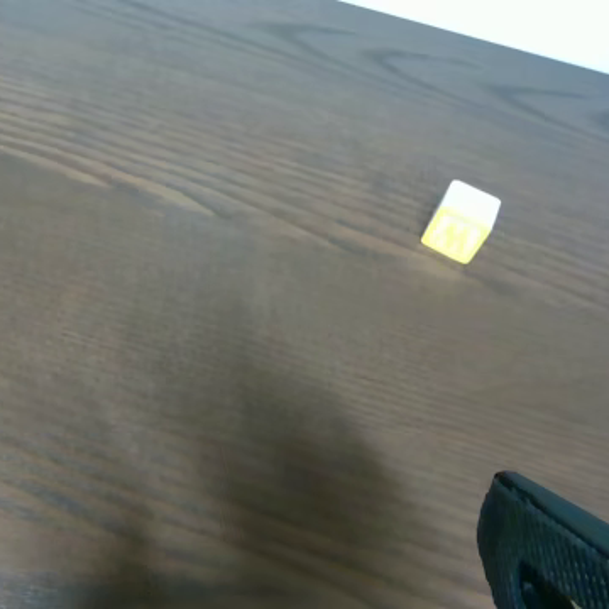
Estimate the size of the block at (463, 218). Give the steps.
True size ≈ 4.0 cm
Edge pixels: (446, 254), (478, 190)
Size in pixels = sqrt((478 - 446)^2 + (254 - 190)^2) = 72 px
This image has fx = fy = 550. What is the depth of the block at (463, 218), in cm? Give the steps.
Distance from the camera = focal length * true size / size in pixels = 550 * 4.0 / 72 = 30.6 cm
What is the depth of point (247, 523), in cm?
20.9
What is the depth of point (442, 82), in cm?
46.0
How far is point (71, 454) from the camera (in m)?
0.214
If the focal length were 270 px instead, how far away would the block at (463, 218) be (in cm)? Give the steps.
Distance from the camera = focal length * true size / size in pixels = 270 * 4.0 / 72 = 15.0 cm
